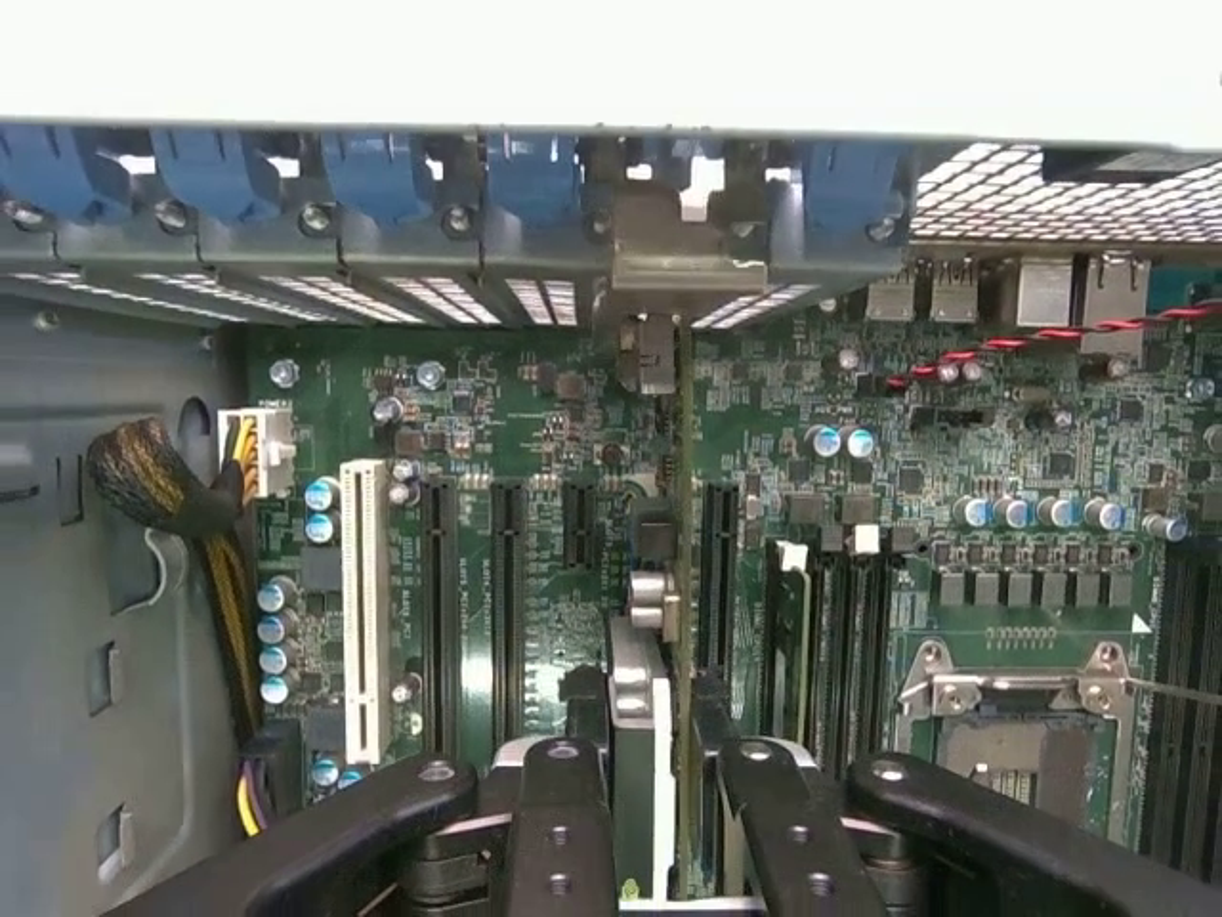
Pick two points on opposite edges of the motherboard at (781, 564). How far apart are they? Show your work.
Physical span ~ 28.0 cm
Opposite edges: (257, 538), (1190, 586)
Span in pixels = sqrt((1190 - 257)**2 + (586 - 538)**2) = 934 px
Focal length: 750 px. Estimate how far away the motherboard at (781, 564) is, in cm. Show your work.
Depth = focal length * physical span / span in pixels = 750 * 28.0 / 934 = 22.5 cm
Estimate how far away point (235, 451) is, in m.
0.184
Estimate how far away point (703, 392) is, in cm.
22.0
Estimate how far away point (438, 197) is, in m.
0.105
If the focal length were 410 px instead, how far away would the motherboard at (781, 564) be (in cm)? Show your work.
Depth = focal length * physical span / span in pixels = 410 * 28.0 / 934 = 12.3 cm
